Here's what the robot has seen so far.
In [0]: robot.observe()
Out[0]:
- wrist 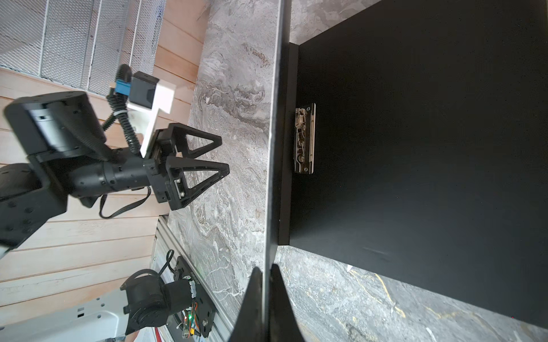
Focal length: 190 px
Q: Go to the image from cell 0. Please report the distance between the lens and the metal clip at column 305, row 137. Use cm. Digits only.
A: 28.5
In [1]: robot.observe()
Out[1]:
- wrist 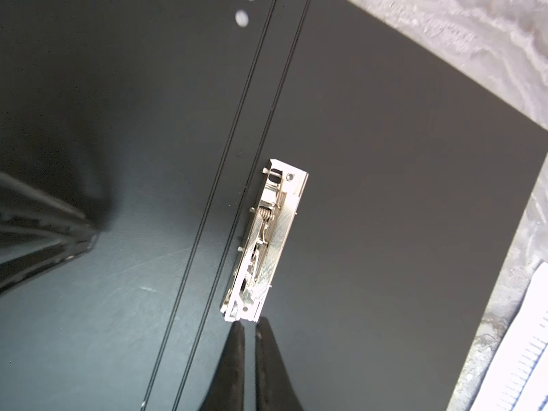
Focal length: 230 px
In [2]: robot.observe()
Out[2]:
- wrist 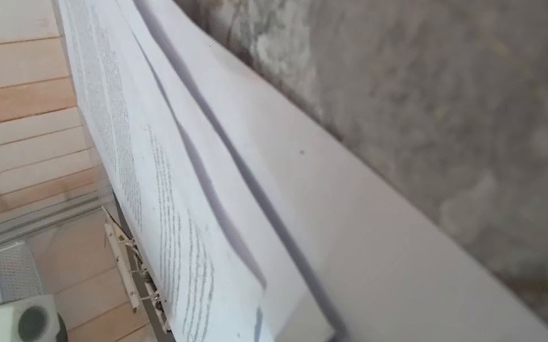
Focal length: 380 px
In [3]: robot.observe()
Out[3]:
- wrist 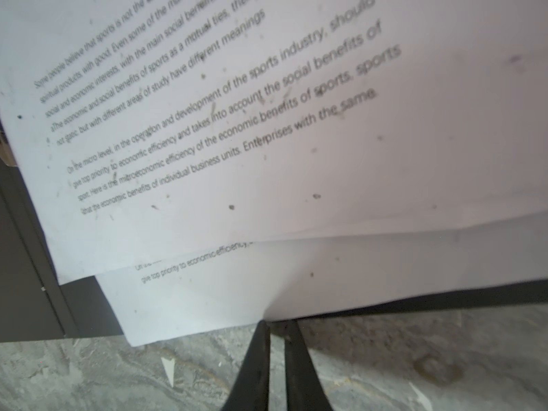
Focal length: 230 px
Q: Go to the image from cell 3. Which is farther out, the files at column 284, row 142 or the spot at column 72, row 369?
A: spot at column 72, row 369
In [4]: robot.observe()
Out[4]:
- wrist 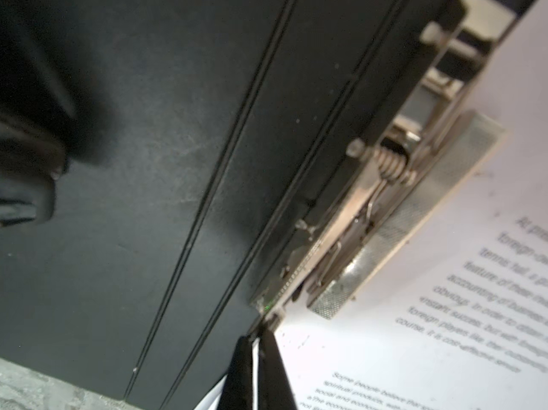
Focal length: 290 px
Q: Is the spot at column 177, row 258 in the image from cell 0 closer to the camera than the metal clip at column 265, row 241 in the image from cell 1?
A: no
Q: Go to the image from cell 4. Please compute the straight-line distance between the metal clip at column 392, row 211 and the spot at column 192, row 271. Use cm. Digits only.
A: 6.3
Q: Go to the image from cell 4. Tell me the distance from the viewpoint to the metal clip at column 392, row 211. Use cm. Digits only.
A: 7.4
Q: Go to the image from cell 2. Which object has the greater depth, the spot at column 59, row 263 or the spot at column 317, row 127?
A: spot at column 59, row 263
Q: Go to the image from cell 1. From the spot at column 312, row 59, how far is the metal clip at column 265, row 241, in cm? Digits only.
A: 11.3
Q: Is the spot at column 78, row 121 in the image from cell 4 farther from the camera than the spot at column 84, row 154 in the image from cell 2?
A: no
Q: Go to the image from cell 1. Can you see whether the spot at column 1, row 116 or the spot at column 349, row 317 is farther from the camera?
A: spot at column 349, row 317
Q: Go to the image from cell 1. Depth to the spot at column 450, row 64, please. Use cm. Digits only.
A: 18.1
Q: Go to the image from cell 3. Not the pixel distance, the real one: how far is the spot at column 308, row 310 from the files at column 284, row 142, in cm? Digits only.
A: 6.0
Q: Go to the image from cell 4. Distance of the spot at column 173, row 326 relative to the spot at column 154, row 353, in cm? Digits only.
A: 2.4
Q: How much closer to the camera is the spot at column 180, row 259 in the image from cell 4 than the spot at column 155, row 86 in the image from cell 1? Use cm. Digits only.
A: 3.0
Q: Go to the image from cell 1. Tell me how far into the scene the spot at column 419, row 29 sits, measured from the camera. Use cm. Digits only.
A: 17.0
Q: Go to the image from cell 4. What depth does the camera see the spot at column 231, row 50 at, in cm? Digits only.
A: 5.9
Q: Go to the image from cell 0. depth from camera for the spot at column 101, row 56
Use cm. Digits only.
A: 44.6
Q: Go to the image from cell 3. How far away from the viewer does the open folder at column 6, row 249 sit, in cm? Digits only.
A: 16.1
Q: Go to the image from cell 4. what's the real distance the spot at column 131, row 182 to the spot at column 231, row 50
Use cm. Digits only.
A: 4.4
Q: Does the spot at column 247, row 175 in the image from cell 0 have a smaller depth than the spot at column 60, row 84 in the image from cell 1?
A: no
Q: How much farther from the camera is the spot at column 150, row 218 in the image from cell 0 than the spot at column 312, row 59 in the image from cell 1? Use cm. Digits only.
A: 53.0
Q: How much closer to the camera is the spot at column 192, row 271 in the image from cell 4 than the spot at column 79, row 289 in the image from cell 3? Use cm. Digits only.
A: 4.6
